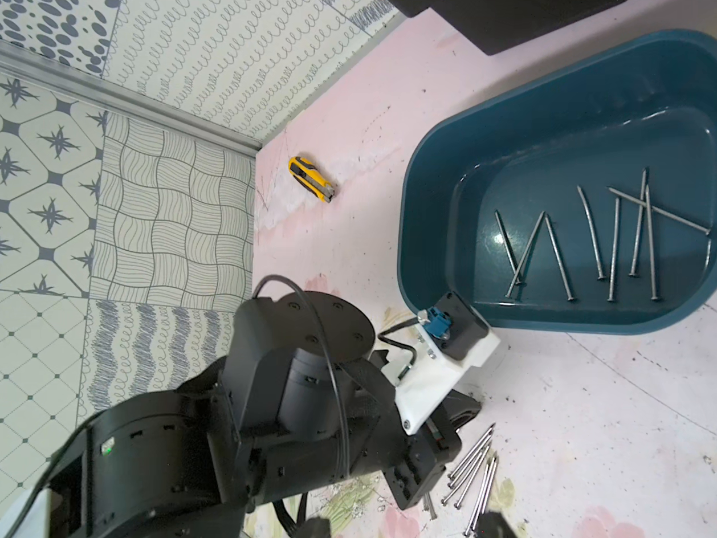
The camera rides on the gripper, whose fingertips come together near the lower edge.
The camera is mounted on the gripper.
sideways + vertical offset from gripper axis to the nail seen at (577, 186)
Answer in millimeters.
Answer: It's 141 millimeters to the right and 38 millimeters up in the gripper's frame.
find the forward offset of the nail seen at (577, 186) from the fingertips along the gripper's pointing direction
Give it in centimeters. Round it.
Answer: 26 centimeters in the pointing direction.
